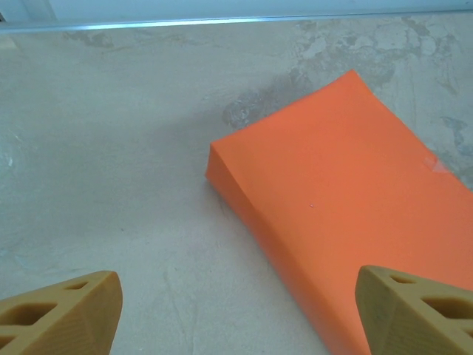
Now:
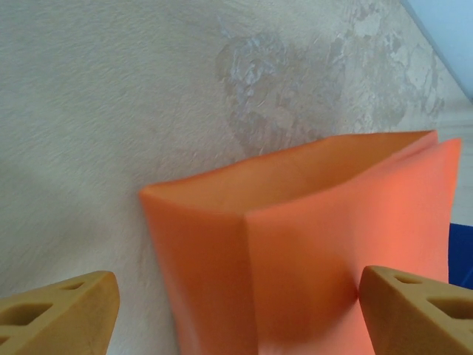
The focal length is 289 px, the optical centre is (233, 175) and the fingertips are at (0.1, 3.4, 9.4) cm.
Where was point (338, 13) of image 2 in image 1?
[286, 58]
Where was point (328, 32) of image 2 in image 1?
[283, 70]
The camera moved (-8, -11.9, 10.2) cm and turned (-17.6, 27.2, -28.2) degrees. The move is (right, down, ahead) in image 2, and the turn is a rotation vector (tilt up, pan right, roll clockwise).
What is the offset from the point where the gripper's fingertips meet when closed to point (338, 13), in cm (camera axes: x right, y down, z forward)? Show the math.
Same point in image 1: (286, 58)
Lens distortion: small
Corrected for the turn = (286, 58) rotated by (17.6, -27.2, 28.2) degrees = (230, -44)
Shift in x = 230 - 338 = -108 px
Pixels from centre = 230 - 233 = -3 px
Depth = (focal length * move right - pixels from centre * move ahead) / shift = (289 * (-8) - (-3) * 10.2) / (-108) = (-2312 - (-30.6)) / (-108) = -2281.4 / (-108) = 21.1 cm
Right of the camera ≈ 7.8 cm
Down from the camera ≈ -12.0 cm
Offset = (right, down, depth) - fingertips = (7.8, -12.0, 21.1) - (0.1, 3.4, 9.4) = (7.7, -15.4, 11.7) cm
Between the fingers? no
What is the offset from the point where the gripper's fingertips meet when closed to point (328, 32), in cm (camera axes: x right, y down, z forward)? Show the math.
Same point in image 1: (283, 70)
Lens distortion: small
Corrected for the turn = (283, 70) rotated by (17.6, -27.2, 28.2) degrees = (221, -33)
Shift in x = 221 - 328 = -107 px
Pixels from centre = 221 - 233 = -12 px
Depth = (focal length * move right - pixels from centre * move ahead) / shift = (289 * (-8) - (-12) * 10.2) / (-107) = (-2312 - (-122.4)) / (-107) = -2189.6 / (-107) = 20.5 cm
Right of the camera ≈ 6.8 cm
Down from the camera ≈ -10.3 cm
Offset = (right, down, depth) - fingertips = (6.8, -10.3, 20.5) - (0.1, 3.4, 9.4) = (6.7, -13.7, 11.1) cm
Between the fingers? no
